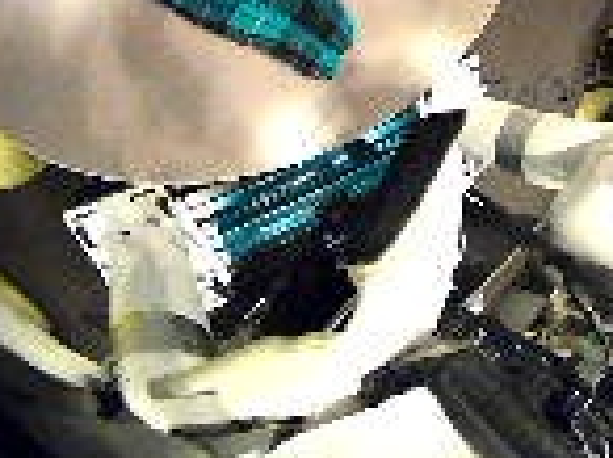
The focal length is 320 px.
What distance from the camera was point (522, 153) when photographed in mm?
325

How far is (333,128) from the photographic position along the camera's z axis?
323mm

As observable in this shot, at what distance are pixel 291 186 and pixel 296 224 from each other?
0.183 ft

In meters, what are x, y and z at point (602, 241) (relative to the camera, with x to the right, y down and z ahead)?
(0.246, 0.047, 0.227)

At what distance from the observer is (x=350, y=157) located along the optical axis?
429 mm

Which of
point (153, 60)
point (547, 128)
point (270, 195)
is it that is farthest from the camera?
point (270, 195)

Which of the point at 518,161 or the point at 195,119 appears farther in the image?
the point at 518,161

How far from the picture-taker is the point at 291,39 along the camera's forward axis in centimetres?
24.3

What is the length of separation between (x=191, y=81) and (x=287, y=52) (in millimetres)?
85

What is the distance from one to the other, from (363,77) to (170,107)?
18.5cm

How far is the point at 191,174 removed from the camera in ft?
0.984

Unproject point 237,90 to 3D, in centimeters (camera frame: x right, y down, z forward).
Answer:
(-6.4, -10.9, 26.8)

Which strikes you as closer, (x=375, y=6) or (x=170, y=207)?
(x=375, y=6)

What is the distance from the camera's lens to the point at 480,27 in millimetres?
314

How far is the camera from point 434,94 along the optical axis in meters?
0.406

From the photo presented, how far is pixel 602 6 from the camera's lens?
143.1 cm

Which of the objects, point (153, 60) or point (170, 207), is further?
point (170, 207)

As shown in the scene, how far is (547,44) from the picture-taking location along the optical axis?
1379 millimetres

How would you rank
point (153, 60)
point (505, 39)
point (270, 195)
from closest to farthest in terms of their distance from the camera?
point (153, 60)
point (270, 195)
point (505, 39)

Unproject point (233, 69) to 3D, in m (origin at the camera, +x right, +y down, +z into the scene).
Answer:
(-0.068, -0.122, 0.256)

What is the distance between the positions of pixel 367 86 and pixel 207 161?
172 millimetres

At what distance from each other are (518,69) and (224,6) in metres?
1.838

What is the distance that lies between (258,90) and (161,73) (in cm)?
8.3
